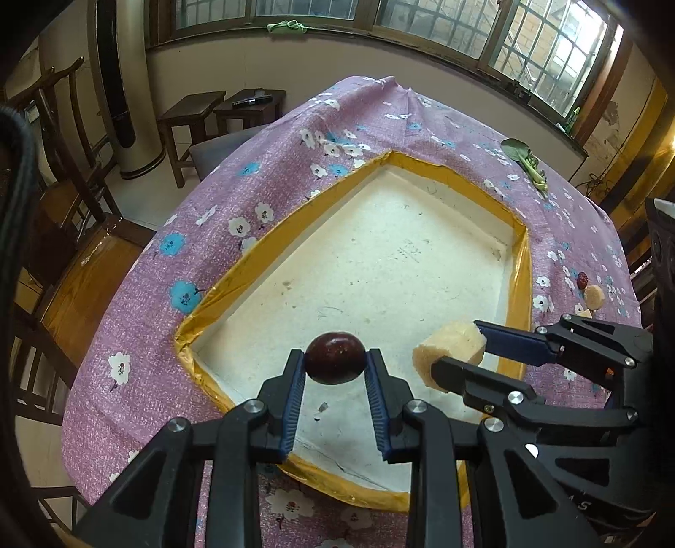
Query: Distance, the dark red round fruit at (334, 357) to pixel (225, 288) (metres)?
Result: 0.081
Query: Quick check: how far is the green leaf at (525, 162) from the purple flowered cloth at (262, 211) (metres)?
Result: 0.577
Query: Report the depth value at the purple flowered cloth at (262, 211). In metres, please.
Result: 0.206
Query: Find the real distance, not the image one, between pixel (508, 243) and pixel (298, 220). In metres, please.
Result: 0.240
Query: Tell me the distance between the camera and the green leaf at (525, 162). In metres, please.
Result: 0.409
